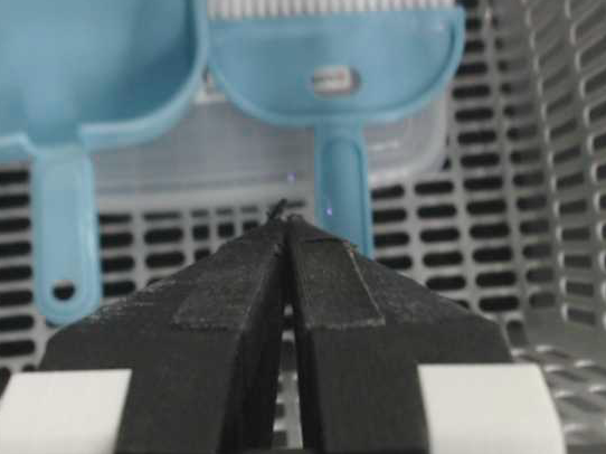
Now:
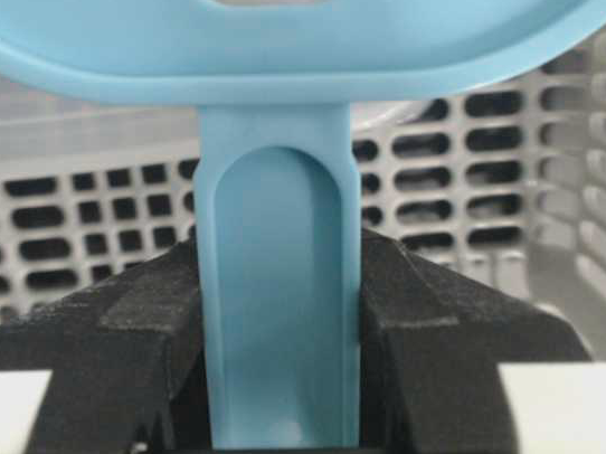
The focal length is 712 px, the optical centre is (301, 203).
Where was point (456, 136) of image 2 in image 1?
[463, 226]
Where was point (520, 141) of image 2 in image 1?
[509, 231]
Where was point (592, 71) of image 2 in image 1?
[549, 170]
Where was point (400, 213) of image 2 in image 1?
[427, 285]
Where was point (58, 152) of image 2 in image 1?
[211, 190]
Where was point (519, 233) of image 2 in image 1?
[517, 300]
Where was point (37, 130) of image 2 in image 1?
[199, 175]
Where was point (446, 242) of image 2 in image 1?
[463, 306]
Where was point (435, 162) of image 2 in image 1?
[450, 245]
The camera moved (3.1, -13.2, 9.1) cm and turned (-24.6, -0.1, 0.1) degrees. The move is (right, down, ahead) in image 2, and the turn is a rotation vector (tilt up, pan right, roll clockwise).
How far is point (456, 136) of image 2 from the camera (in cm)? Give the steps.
In image 1: (463, 226)
Lens distortion: small
With the camera's turn undone = (463, 226) rotated by (24.6, 0.1, -0.1) degrees = (478, -96)
Shift in y = -96 - 136 = -232 px
Pixels from centre = -96 - 203 = -299 px
Depth = (focal length · move down - pixels from centre · move ahead) / shift = (712 · (-13.2) - (-299) · 9.1) / (-232) = (-9398.4 - (-2720.9)) / (-232) = -6677.5 / (-232) = 28.8 cm
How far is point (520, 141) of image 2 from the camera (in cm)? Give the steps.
In image 1: (509, 231)
Lens distortion: small
With the camera's turn undone = (509, 231) rotated by (24.6, 0.1, -0.1) degrees = (527, -90)
Shift in y = -90 - 141 = -231 px
Pixels from centre = -90 - 203 = -293 px
Depth = (focal length · move down - pixels from centre · move ahead) / shift = (712 · (-13.2) - (-293) · 9.1) / (-231) = (-9398.4 - (-2666.3)) / (-231) = -6732.1 / (-231) = 29.1 cm
